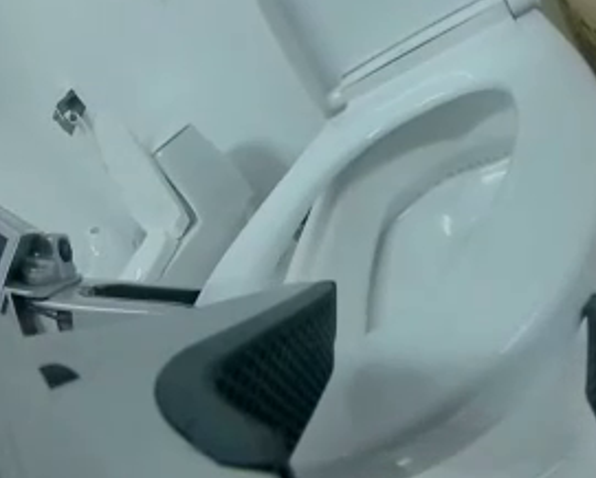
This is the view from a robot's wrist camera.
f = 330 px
Please tell me the depth of the point at (x=302, y=16) as seen from the camera. Answer in a sentence.
Answer: The point at (x=302, y=16) appears at a camera distance of 0.480 m.
Give the depth of the point at (x=416, y=53) relative to the camera. Answer in a sentence.
Answer: In camera coordinates, the point at (x=416, y=53) has a depth of 0.400 m.
Depth difference? the point at (x=390, y=252) vs. the point at (x=539, y=25). Answer in a sentence.
Answer: Behind the point at (x=539, y=25), at a greater camera distance, sits the point at (x=390, y=252), by 0.203 m.
Between the point at (x=418, y=111) and the point at (x=359, y=115), which is further from where the shot was taken? Answer in a sentence.
Answer: As for the point at (x=359, y=115) and the point at (x=418, y=111), the farther away is the point at (x=359, y=115).
Checking: how far is the point at (x=302, y=16) from the point at (x=539, y=25)? Reply in plain English.
Answer: Straight-line distance, the point at (x=302, y=16) to the point at (x=539, y=25): 0.377 m.
Are the camera and the point at (x=465, y=1) more than 0.2 m apart?
Answer: yes
Tell me the distance between the point at (x=418, y=111) and the point at (x=390, y=252). Answer in a sentence.
Answer: The distance from the point at (x=418, y=111) to the point at (x=390, y=252) is 0.193 m.
